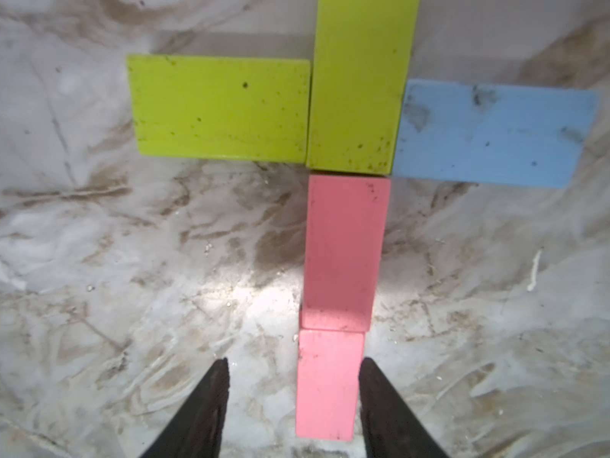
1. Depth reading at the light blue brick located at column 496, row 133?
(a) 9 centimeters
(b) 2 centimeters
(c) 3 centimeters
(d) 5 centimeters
(a)
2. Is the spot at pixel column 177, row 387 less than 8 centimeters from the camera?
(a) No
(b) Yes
(a)
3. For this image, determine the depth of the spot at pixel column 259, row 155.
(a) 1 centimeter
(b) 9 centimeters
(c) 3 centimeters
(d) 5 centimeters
(b)
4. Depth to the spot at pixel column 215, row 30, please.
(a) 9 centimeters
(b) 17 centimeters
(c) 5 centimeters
(a)
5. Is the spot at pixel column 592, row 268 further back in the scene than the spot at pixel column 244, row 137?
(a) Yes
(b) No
(a)
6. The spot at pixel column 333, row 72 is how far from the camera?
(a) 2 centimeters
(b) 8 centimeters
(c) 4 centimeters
(b)
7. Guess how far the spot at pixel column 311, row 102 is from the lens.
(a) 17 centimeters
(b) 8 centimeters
(b)
